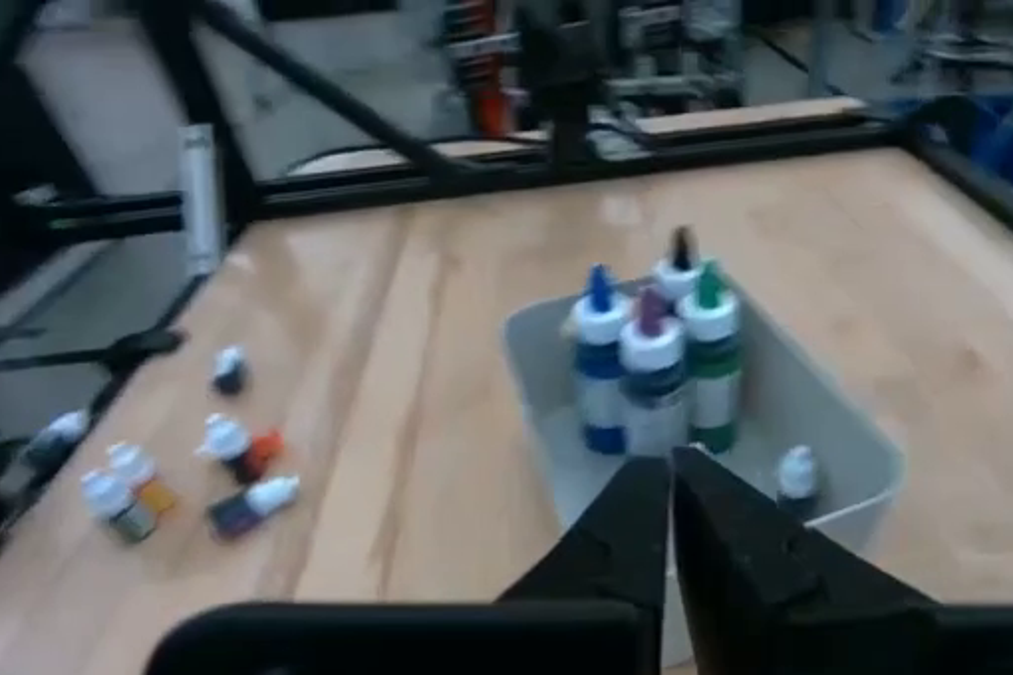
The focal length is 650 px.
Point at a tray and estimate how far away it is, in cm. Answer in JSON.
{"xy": [797, 413], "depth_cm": 33.3}
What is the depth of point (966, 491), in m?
0.34
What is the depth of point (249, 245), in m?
0.65
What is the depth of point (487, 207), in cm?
67.3
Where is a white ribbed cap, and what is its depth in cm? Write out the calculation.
Location: (648, 354)
Edges: (620, 345), (682, 345)
Span in the image = 682 - 620 = 62 px
Physical span ~ 3.0 cm
Depth = focal length * physical span / span in the image = 650 * 3.0 / 62 = 31.5 cm
